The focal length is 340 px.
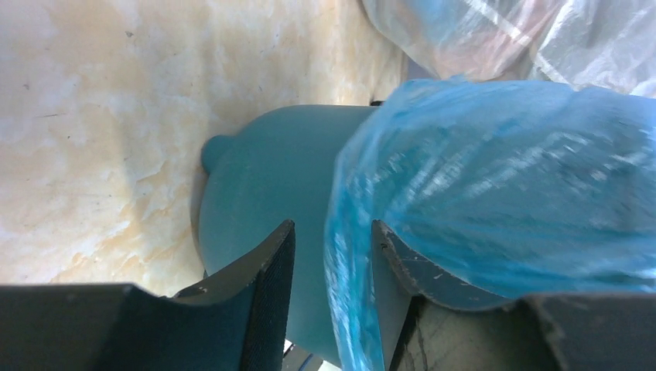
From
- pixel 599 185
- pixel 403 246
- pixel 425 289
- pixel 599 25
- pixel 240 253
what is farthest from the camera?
pixel 599 25

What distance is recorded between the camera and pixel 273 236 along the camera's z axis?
12.3 cm

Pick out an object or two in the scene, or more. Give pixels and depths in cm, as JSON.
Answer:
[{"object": "trash bags", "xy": [494, 178], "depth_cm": 14.6}]

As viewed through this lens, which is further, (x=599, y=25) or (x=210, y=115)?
(x=599, y=25)

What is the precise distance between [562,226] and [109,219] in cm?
24.9

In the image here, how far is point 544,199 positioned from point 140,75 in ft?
0.779

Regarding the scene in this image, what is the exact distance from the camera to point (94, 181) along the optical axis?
0.656ft

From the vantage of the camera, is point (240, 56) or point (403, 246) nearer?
point (403, 246)

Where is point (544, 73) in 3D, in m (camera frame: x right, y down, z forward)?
(0.260, -0.138, 0.408)

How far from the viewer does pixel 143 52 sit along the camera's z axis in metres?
0.211

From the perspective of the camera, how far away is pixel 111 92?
198 mm

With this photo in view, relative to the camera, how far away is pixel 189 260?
28.0 cm

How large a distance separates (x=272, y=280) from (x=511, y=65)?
0.452 m

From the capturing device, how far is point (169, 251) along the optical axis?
0.260m

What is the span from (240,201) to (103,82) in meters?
0.107

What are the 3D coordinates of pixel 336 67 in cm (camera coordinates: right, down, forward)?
(0.4, -15.9, 44.9)

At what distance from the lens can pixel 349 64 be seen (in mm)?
484

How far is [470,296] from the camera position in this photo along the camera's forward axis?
2.84 inches
